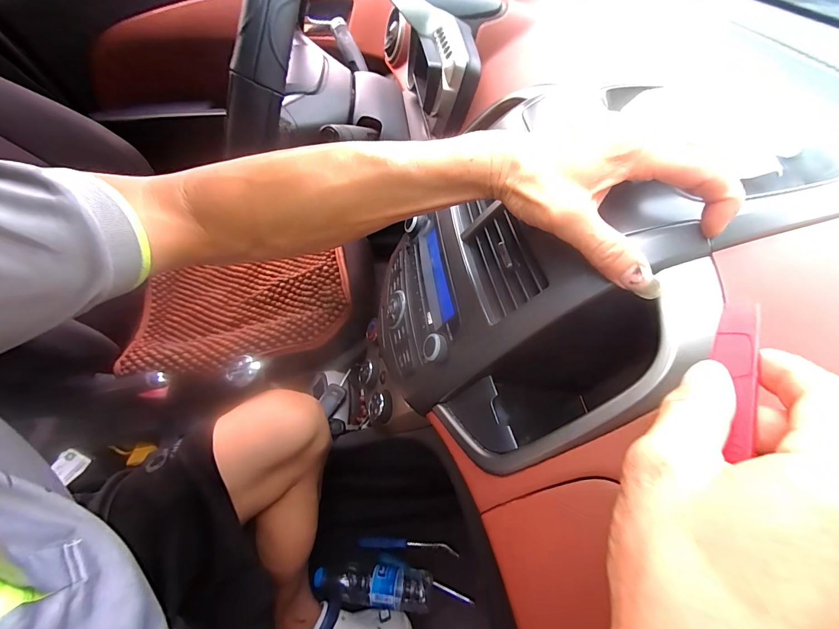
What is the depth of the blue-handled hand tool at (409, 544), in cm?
71.8
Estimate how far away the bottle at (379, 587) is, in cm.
66.0
